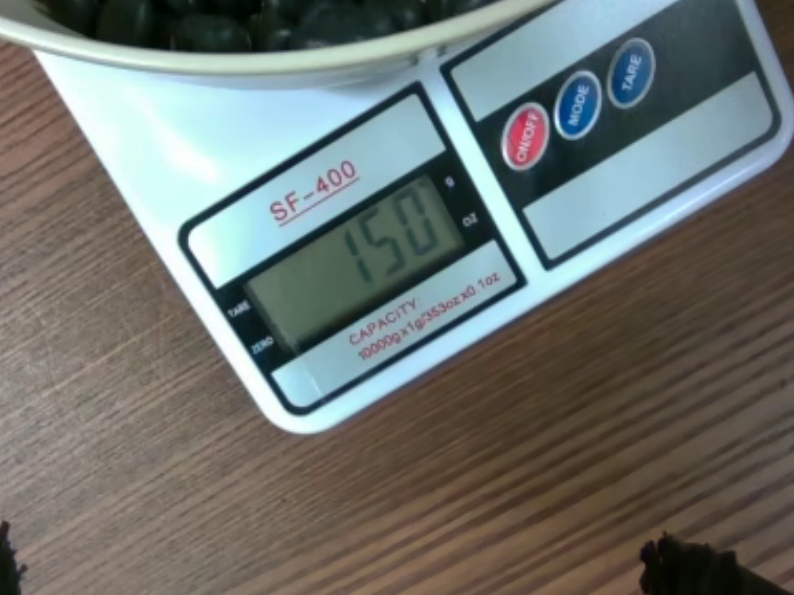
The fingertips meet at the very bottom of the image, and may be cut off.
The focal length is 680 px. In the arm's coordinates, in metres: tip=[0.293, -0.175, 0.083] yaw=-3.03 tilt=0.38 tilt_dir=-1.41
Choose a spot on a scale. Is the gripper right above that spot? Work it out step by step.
Scale: at (369, 214)
Going straight down, the gripper lands at: (353, 428)
Error right in the picture: about 0.003 m
Error up in the picture: about 0.057 m
Picture right, in the arm's axes = (cos(yaw), sin(yaw)) = (cos(-3.03), sin(-3.03)) = (-0.994, -0.111)
Picture up, in the arm's axes = (-sin(yaw), cos(yaw)) = (0.111, -0.994)
Move = error right * picture right + error up * picture up = 0.003 * (-0.994, -0.111) + 0.057 * (0.111, -0.994) = (0.003, -0.057) m
Goal = tip + move = (0.293, -0.175) + (0.003, -0.057) = (0.296, -0.232) m
Length of the move = sqrt(0.003^2 + (-0.057)^2) = 0.057 m
Lined up (within 0.02 m)? 0.057 >= 0.02, so no
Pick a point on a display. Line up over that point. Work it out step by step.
Display: at (340, 275)
Going straight down, the gripper lands at: (353, 428)
Error right in the picture: about -0.003 m
Error up in the picture: about 0.043 m
Picture right, in the arm's axes = (cos(yaw), sin(yaw)) = (cos(-3.03), sin(-3.03)) = (-0.994, -0.111)
Picture up, in the arm's axes = (-sin(yaw), cos(yaw)) = (0.111, -0.994)
Move = error right * picture right + error up * picture up = -0.003 * (-0.994, -0.111) + 0.043 * (0.111, -0.994) = (0.008, -0.042) m
Goal = tip + move = (0.293, -0.175) + (0.008, -0.042) = (0.301, -0.217) m
Length of the move = sqrt(0.008^2 + (-0.042)^2) = 0.043 m
Lined up to begin with (within 0.02 m)? 0.043 >= 0.02, so no
